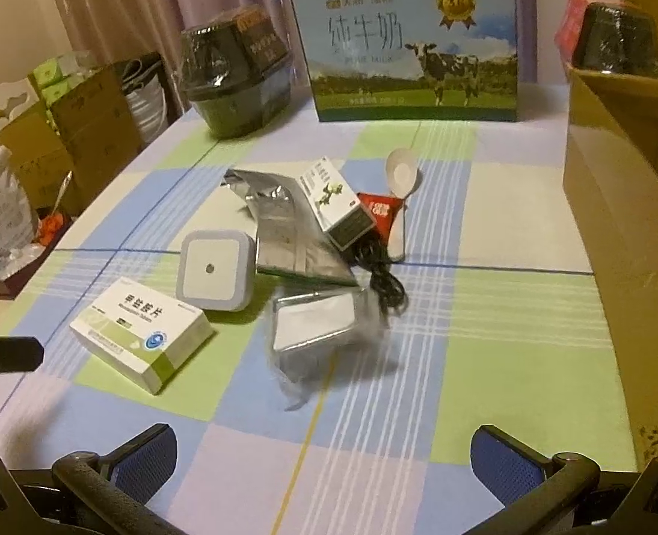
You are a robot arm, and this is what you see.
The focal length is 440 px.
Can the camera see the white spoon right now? Yes.
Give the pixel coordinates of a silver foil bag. column 287, row 230
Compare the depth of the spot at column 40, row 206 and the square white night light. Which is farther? The spot at column 40, row 206.
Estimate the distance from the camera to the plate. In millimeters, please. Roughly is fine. This photo doesn't show any plate.
